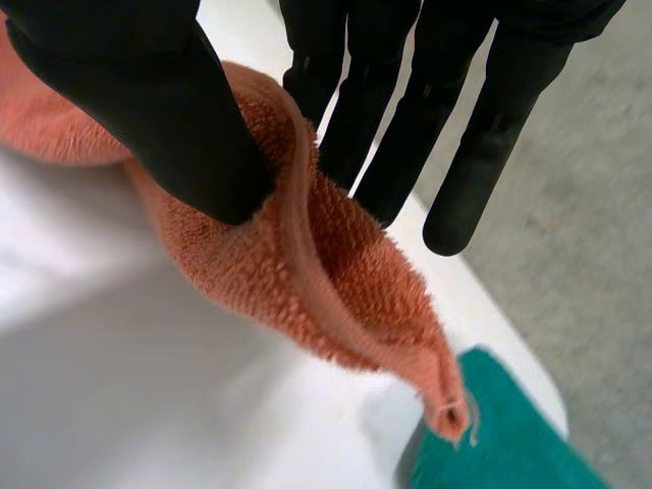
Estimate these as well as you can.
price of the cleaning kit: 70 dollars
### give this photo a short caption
robot hand handling a cloth

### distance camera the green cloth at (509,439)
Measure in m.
Depth: 0.301 m.

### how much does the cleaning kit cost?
70 dollars

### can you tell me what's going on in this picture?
a black robotic hand is over a crumpled orange cloth on a white surface, with a green piece of fabric near the bottom corner.

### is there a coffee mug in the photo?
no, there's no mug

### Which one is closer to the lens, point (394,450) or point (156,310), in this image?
Point (156,310) is in front.

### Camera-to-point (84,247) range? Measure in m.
Its depth is about 0.195 m.

